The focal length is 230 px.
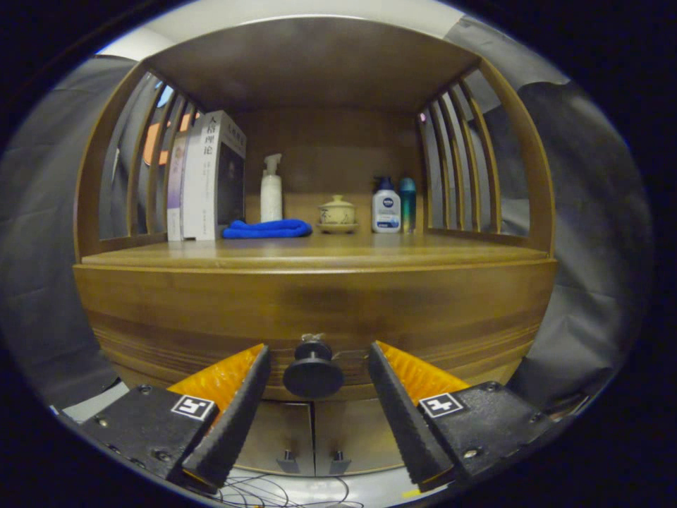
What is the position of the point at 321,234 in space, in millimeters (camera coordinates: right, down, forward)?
(-31, -42, 429)

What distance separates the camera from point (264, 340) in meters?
0.152

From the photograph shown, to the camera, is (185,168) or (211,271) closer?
(211,271)

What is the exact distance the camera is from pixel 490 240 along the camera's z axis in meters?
0.289

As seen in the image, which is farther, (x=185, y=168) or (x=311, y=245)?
(x=185, y=168)

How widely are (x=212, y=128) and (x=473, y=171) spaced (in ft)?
1.498

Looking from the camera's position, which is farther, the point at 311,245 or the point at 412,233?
the point at 412,233

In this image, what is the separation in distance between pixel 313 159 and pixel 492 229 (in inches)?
16.09

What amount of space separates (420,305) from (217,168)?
1.219 ft

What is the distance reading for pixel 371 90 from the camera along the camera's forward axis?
37.1 cm

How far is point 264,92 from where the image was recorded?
35.5 cm

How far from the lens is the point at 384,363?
11.4 centimetres

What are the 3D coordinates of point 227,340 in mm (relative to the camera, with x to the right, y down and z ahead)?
(-86, 78, 150)

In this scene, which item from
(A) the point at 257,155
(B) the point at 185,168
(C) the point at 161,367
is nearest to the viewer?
(C) the point at 161,367

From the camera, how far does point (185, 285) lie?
0.142m

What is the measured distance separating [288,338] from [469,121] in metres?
0.461

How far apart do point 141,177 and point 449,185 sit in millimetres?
580

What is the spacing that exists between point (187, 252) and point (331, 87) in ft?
1.562

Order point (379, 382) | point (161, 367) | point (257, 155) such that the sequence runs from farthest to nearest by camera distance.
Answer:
point (257, 155), point (161, 367), point (379, 382)

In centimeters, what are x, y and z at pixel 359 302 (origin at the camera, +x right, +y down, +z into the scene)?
(1.5, 3.9, 15.7)

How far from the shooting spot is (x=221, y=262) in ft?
0.497

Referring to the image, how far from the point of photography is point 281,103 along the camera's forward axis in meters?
0.421

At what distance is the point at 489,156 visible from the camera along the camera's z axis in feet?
0.849
